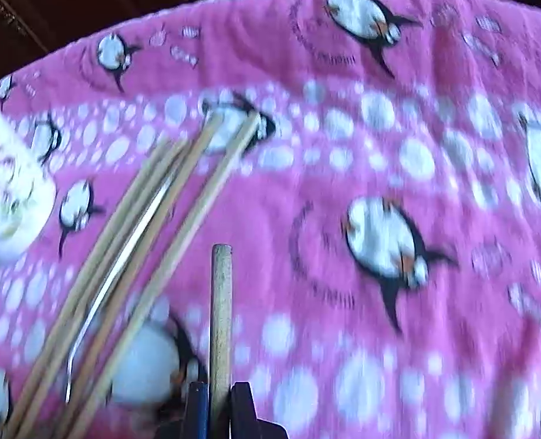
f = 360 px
Input: For this image, is the spot at pixel (341,317) less than 300 millimeters away from the camera?
Output: yes
Input: Find the real distance, not the image one, between the spot at pixel (449,385) and the spot at pixel (145,173).
Output: 196 millimeters
Input: I'd like the distance from the camera to the spot at pixel (145,173).
Output: 214 millimeters
Input: Give the depth of the spot at pixel (85,198) relative to the camera.
Output: 221 millimeters
